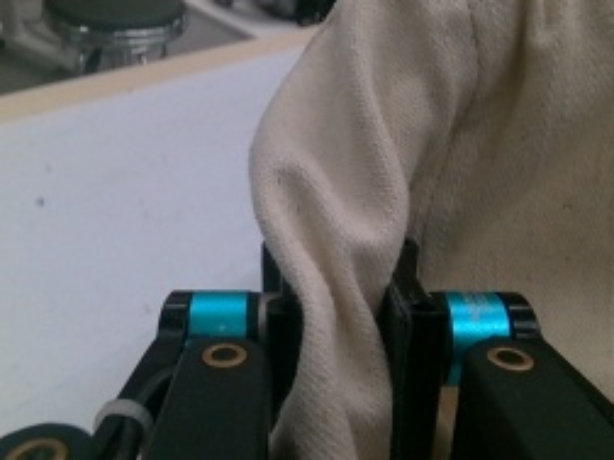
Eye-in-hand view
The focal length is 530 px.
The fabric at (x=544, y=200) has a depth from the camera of 15.6 centimeters.
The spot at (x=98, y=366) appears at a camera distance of 21.5 centimeters.
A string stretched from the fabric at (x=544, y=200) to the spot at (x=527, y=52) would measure 4.9 centimeters.
